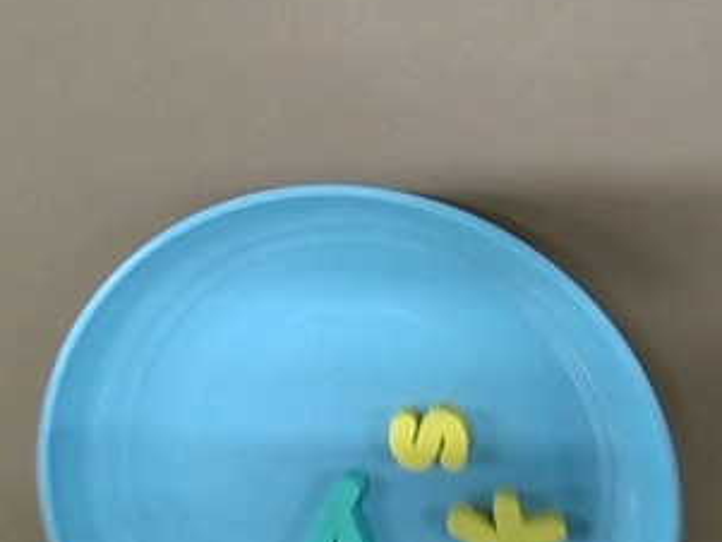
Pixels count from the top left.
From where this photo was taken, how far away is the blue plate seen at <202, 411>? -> 11.9 inches.
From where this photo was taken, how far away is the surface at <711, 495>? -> 11.2 inches.
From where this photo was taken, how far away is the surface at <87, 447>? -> 11.8 inches.
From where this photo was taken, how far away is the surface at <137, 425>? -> 11.9 inches.
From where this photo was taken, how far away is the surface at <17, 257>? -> 12.3 inches.
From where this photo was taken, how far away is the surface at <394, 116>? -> 11.0 inches.
